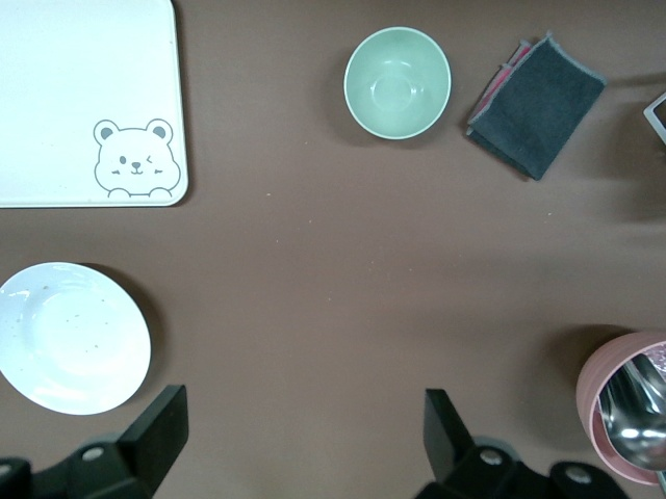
(1) From the camera, how far is the pink cup at pixel <591, 393>? Roughly is fine.
Solution: I'd estimate 491 mm.
(2) how far away is the surface at <173, 207> from the camera in this shot
Roughly is fine.
Solution: Maybe 541 mm.
(3) Report the depth value at the surface at <326, 318>. Roughly is fine.
Solution: It's about 567 mm away.
(4) Is the surface at <581, 94> more in the foreground than the surface at <176, 348>? (yes/no)
Solution: Yes.
